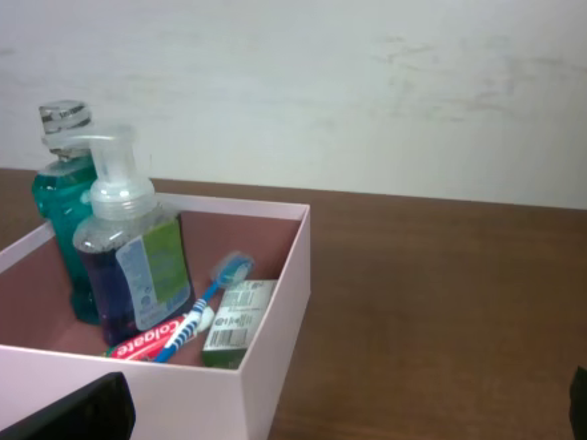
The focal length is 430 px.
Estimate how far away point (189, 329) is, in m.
0.339
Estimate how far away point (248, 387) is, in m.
0.221
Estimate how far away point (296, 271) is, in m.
0.325
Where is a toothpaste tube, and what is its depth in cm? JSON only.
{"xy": [140, 347], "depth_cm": 31.9}
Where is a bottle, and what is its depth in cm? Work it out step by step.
Position in the image: (128, 243)
Edge pixels: (93, 127), (157, 323)
Size in pixels = √((157 - 93)² + (323 - 127)²) = 206 px
Real size ≈ 15.3 cm
Distance = focal length × real size / size in pixels = 430 × 15.3 / 206 = 31.9 cm
